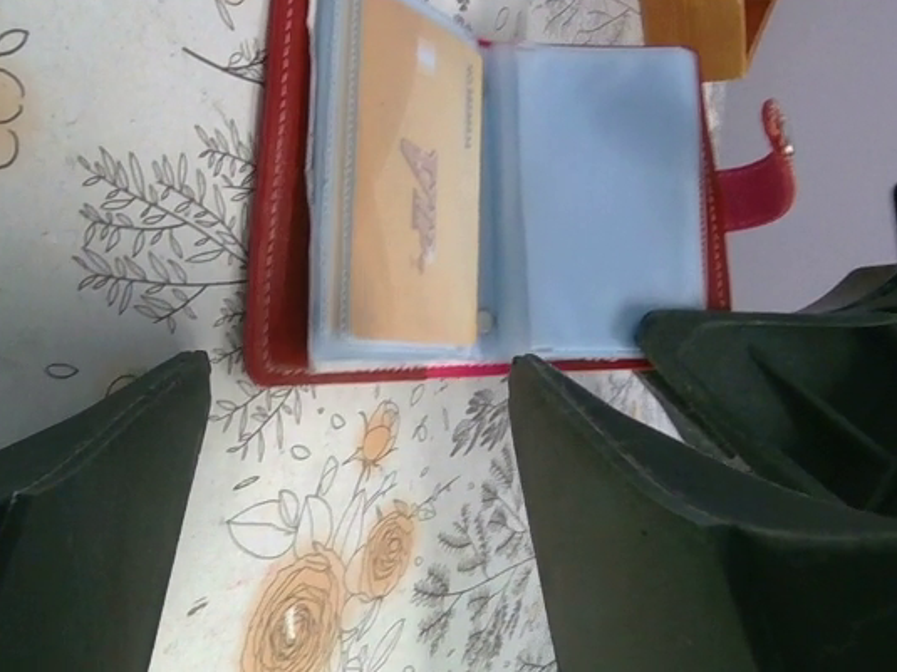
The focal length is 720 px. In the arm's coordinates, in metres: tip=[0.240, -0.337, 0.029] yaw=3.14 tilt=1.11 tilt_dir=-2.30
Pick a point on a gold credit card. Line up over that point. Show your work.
Gold credit card: at (414, 151)
Spot straight below the gripper: (271, 350)
Offset right in the picture ≈ 0.042 m
Offset up in the picture ≈ 0.046 m
Picture right, in the arm's axes = (cos(yaw), sin(yaw)) = (cos(3.14), sin(3.14)) = (-1.000, 0.002)
Picture up, in the arm's axes = (-sin(yaw), cos(yaw)) = (-0.002, -1.000)
Move = offset right · picture right + offset up · picture up = 0.042 · (-1.000, 0.002) + 0.046 · (-0.002, -1.000) = (-0.042, -0.046) m
Goal = tip + move = (0.240, -0.337) + (-0.042, -0.046) = (0.198, -0.383) m
Length of the move = √((-0.042)² + (-0.046)²) = 0.062 m
Lined up already (within 0.02 m)? 0.062 ≥ 0.02, so no
